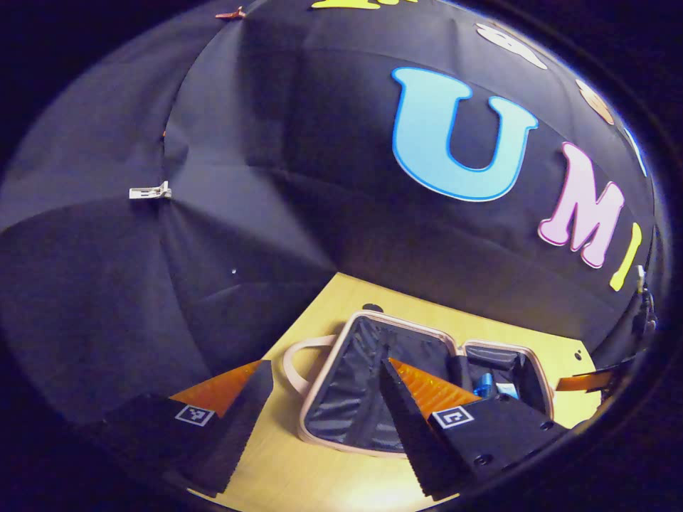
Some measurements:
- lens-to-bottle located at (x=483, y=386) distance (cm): 29.8
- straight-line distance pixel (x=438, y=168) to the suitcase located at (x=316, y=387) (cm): 45.4
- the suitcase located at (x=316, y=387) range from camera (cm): 24.4
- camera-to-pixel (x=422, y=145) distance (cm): 35.8
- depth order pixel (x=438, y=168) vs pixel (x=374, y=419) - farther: pixel (x=438, y=168)
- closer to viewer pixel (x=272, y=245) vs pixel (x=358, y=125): pixel (x=358, y=125)
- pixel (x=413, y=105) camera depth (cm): 32.0
